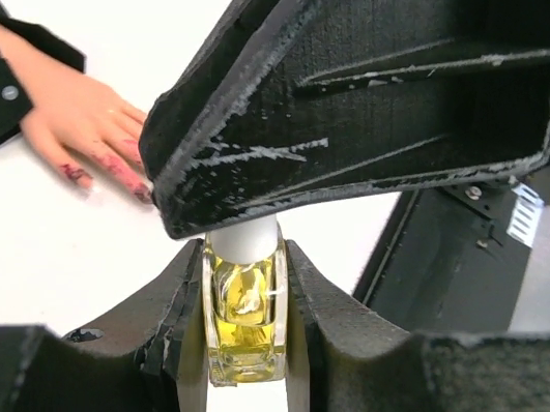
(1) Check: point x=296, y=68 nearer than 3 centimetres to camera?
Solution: nope
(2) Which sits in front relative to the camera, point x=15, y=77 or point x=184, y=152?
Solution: point x=184, y=152
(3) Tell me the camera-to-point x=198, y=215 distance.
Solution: 9.0 centimetres
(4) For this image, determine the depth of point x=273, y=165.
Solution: 9.1 centimetres
